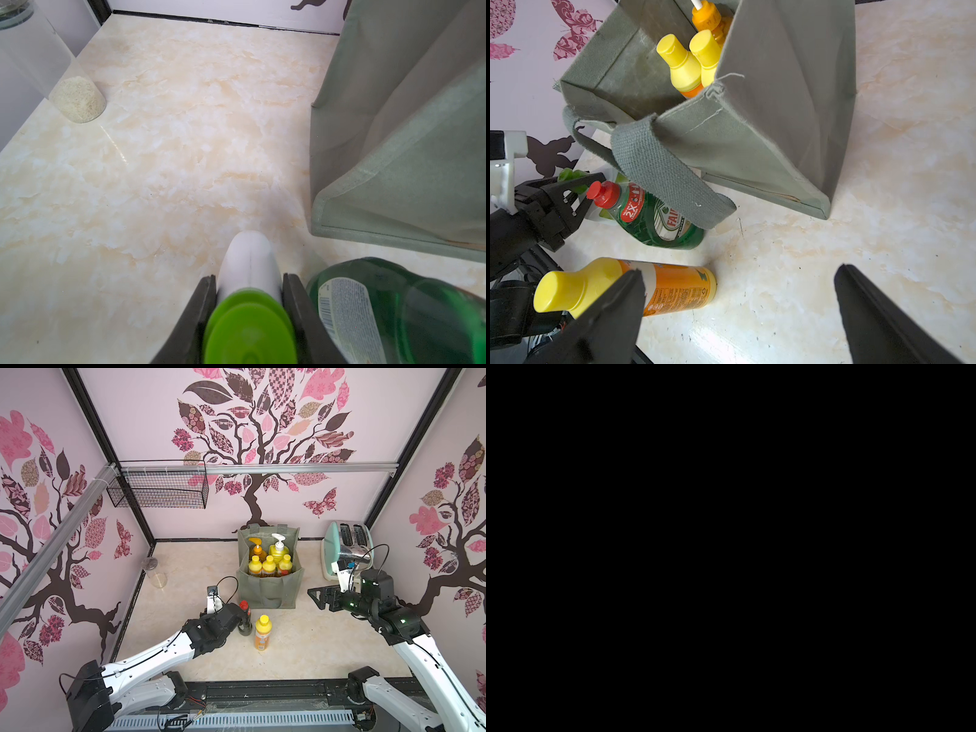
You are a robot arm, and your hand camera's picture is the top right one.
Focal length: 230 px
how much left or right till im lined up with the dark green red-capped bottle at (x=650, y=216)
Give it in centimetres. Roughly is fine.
13 cm left
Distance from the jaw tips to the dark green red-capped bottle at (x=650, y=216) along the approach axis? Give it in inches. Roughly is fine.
about 7 in
